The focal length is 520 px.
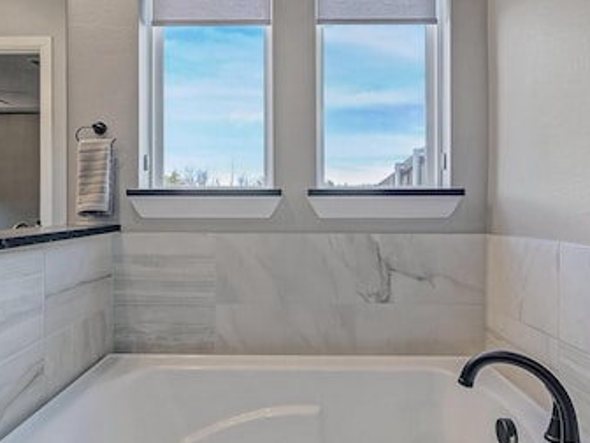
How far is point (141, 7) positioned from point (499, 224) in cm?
160

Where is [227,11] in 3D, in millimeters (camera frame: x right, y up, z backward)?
(-273, 835, -2027)

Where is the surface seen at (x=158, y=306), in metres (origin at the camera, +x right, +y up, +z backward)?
(-0.53, -0.33, -2.00)

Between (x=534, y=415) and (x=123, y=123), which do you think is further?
(x=123, y=123)

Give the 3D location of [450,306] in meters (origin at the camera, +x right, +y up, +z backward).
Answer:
(0.59, -0.33, -2.03)

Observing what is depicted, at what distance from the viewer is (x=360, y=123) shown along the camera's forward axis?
6.85 feet

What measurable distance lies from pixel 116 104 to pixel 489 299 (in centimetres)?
161

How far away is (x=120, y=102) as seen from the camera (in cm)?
197

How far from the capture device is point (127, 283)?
199 cm

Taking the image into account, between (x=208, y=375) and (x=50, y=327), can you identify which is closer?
(x=50, y=327)

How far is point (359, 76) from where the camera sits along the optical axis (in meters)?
2.09

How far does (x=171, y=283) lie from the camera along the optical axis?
2001 mm

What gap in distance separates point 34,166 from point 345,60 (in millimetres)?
1270

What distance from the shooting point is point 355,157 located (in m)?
2.08

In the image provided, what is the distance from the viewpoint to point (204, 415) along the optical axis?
70.0 inches

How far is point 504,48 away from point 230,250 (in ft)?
4.07

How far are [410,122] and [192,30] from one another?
3.16 feet

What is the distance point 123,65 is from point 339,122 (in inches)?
34.4

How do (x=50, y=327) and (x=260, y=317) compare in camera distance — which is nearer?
(x=50, y=327)

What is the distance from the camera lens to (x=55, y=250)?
1.50 meters

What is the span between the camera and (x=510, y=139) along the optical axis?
1837 mm
